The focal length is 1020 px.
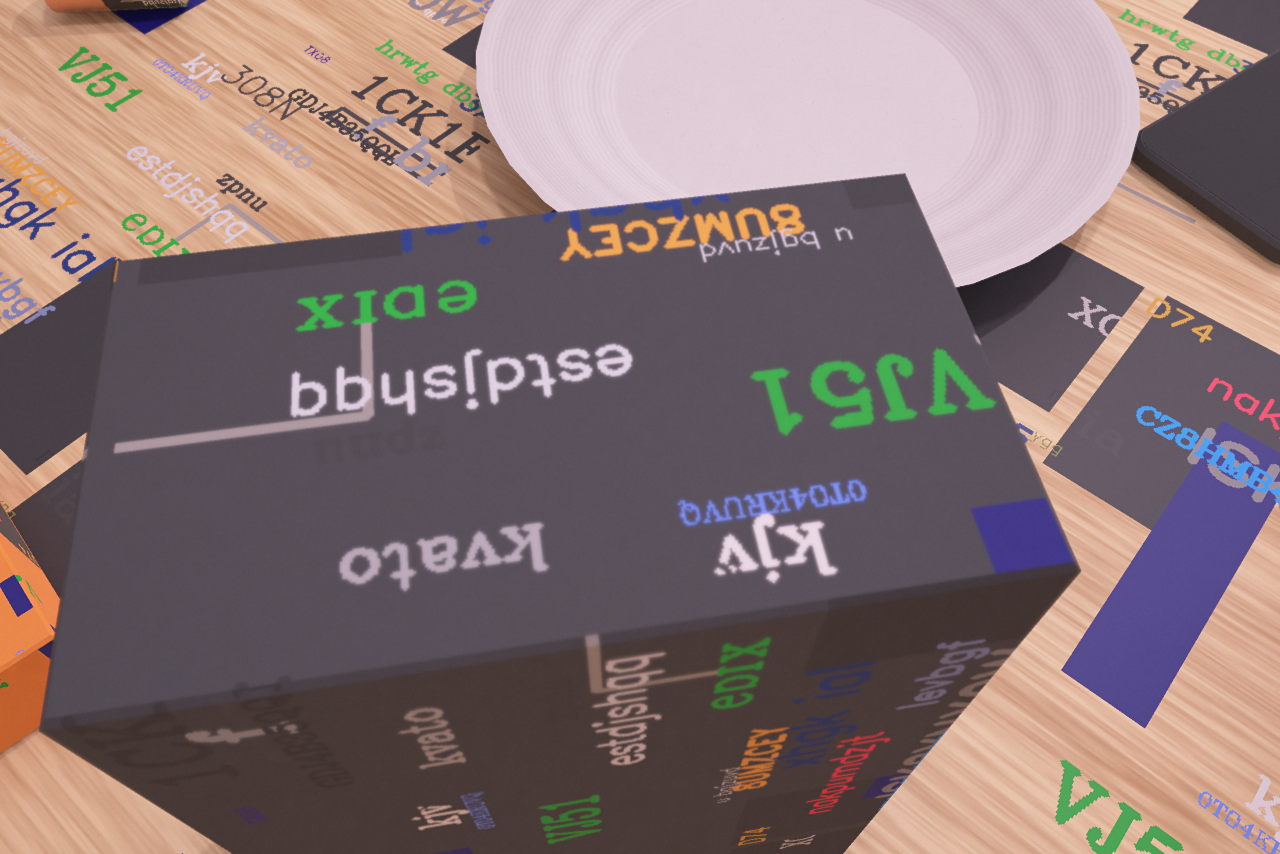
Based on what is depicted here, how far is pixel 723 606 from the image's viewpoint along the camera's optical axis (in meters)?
0.100

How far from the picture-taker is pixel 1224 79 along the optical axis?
0.395m

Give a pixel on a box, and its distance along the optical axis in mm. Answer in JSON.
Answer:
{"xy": [547, 531], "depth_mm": 104}

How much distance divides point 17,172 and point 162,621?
334mm

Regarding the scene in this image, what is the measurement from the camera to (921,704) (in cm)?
13.4

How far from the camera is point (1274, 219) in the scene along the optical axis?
0.342m

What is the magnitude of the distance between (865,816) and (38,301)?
29.6 centimetres

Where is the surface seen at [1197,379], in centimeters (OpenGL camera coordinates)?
(17.2, 1.5, -31.5)

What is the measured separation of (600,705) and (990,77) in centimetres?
34.5

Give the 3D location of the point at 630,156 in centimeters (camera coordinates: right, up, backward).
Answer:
(-0.3, 9.5, -36.0)

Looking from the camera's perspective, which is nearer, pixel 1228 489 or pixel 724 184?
pixel 1228 489

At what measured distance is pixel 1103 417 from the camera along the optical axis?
0.307 m

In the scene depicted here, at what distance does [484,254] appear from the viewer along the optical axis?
0.125m

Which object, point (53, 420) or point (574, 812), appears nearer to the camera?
point (574, 812)

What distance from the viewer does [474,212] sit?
352mm

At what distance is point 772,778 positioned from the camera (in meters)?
0.153

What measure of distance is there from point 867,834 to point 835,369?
16.4 centimetres

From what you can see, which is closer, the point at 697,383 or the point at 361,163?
the point at 697,383
